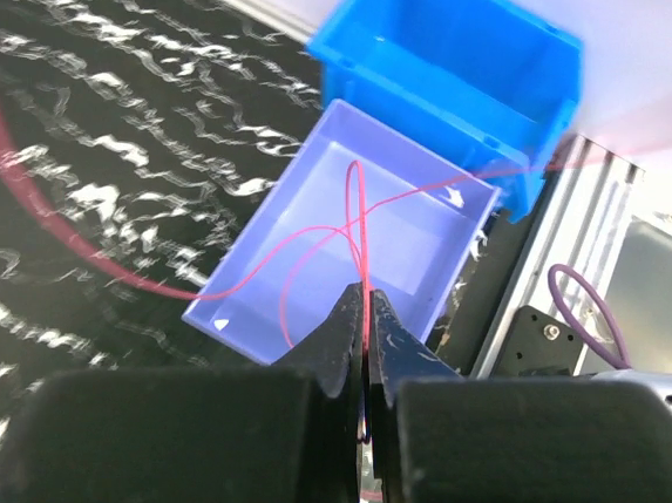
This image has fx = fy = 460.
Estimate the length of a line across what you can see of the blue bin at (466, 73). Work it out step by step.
Actual span ≈ 24.1 cm
Edges: (342, 4), (558, 138)
Apparent span = sqrt((558 - 342)^2 + (138 - 4)^2) = 254 px
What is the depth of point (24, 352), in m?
0.377
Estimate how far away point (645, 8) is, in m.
0.375
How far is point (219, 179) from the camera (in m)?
0.446
